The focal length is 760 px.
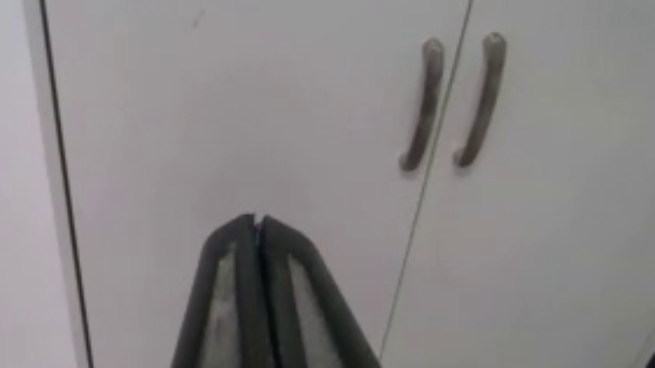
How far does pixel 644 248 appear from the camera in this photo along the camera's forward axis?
735 millimetres

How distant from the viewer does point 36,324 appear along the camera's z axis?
102.4 centimetres

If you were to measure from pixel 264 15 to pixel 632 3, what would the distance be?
255 millimetres

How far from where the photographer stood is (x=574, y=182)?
66.5 cm

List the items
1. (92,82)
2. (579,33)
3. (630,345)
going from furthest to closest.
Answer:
(630,345) → (579,33) → (92,82)

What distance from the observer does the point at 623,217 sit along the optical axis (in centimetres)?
70.6

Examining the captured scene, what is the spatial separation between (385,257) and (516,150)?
0.135 meters

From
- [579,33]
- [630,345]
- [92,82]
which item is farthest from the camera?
[630,345]

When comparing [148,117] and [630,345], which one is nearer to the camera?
[148,117]

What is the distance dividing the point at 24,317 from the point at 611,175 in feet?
2.502

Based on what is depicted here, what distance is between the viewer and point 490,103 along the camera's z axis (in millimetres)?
589

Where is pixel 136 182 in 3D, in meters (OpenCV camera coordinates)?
(-0.143, -0.001, 0.553)

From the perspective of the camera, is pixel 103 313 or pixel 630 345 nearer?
pixel 103 313

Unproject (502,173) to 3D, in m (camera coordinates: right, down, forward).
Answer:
(0.133, -0.006, 0.642)

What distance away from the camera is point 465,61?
22.42 inches

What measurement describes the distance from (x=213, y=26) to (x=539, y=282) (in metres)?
0.402

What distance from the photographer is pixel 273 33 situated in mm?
516

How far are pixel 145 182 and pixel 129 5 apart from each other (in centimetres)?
13.6

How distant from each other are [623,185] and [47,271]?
0.688 meters

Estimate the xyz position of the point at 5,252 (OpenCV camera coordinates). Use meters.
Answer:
(-0.422, 0.087, 0.941)

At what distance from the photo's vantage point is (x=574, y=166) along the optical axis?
0.654m

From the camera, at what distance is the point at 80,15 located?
0.469 metres
